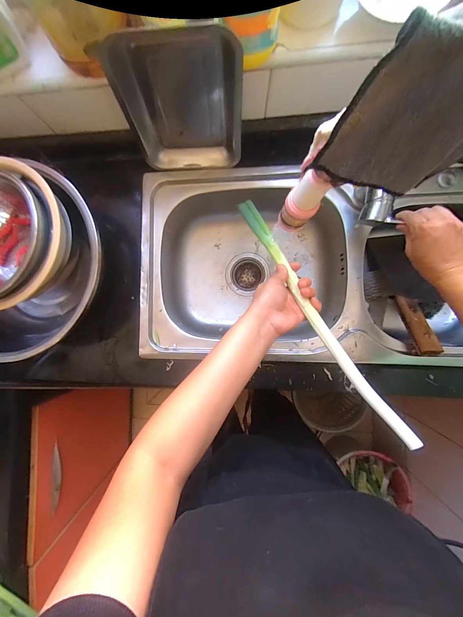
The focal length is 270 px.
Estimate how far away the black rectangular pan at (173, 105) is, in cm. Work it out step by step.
Opposite edges: (86, 52), (243, 52)
True span ≈ 26.0 cm
Span in the image = 243 − 86 = 157 px
Distance = focal length × true span / span in the image = 270 × 26.0 / 157 = 44.7 cm
